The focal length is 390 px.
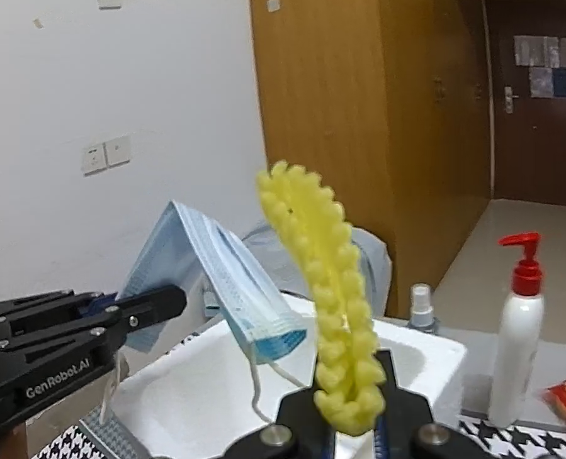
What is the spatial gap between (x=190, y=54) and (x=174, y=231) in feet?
4.32

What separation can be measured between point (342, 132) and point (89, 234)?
975 mm

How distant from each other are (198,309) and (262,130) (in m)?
0.81

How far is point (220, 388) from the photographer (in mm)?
277

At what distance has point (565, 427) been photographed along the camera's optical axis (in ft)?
0.89

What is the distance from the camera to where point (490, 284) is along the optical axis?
194.4 centimetres

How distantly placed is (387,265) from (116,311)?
4.467 feet

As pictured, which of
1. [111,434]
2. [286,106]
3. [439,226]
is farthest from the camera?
[439,226]

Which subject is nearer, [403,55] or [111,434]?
[111,434]

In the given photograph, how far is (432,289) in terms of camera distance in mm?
1965

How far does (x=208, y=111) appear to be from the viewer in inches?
55.90

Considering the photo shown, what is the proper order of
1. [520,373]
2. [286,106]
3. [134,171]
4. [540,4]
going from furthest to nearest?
[540,4] > [286,106] > [134,171] > [520,373]

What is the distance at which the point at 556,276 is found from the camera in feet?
6.11

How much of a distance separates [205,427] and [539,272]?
0.986 feet

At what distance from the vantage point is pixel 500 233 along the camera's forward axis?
2.60 meters

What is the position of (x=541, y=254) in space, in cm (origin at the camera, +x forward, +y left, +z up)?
(214.5, -170.5, -14.5)

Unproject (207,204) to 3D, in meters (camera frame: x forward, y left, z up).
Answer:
(1.467, 0.292, 0.099)

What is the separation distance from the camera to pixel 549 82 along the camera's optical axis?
2.72m

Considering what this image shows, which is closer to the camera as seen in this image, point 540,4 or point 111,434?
point 111,434

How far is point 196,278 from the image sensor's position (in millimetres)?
223

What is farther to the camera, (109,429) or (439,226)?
(439,226)

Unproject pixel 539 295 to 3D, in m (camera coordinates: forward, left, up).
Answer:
(0.272, -0.216, -0.054)

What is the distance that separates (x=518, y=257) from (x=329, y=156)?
1.59 meters
